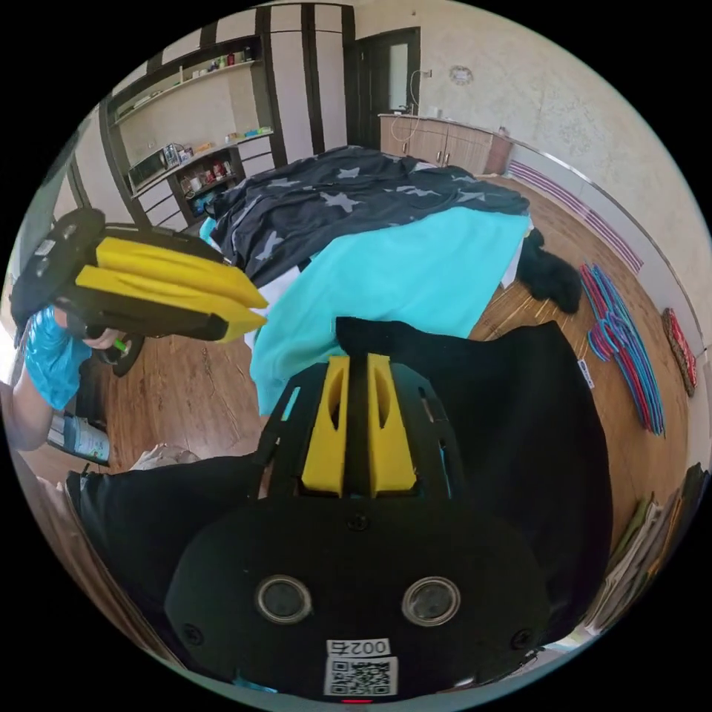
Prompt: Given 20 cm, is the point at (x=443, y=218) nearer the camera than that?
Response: nope

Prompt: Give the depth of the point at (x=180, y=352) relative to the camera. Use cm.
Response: 108 cm

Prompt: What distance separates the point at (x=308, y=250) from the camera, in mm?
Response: 293 mm

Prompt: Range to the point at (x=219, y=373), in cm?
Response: 101 cm

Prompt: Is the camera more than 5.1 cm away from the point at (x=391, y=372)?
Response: yep

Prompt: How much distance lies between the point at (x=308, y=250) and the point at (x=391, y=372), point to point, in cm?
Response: 28 cm

